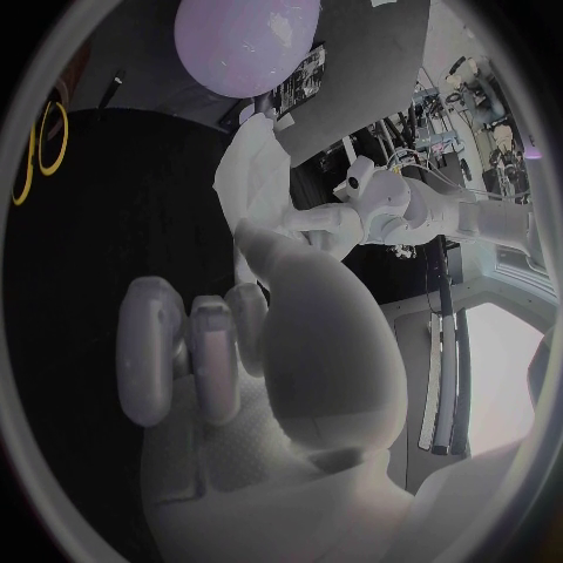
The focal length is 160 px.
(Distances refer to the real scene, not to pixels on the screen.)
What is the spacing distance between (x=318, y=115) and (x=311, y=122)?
0.110ft

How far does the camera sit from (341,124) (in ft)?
1.522

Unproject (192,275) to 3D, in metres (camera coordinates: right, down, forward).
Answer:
(-0.294, -0.016, 0.502)

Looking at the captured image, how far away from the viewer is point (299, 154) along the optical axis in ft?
1.961

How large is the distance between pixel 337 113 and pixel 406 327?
7.368 feet

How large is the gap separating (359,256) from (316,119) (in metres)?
2.361

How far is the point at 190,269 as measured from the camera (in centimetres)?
49.6

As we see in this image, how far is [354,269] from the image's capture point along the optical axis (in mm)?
2464

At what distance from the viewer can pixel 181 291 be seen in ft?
1.519

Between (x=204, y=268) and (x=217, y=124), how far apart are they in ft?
1.256

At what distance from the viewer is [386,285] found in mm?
2330

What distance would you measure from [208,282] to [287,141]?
0.508m

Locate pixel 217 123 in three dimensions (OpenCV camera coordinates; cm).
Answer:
(-14.8, -31.2, 30.0)

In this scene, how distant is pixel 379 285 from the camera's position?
237.7cm

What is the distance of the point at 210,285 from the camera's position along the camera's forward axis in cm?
55.5

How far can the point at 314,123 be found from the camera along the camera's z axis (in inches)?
17.10

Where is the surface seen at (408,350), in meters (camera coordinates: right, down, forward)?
(1.541, 0.653, 1.402)
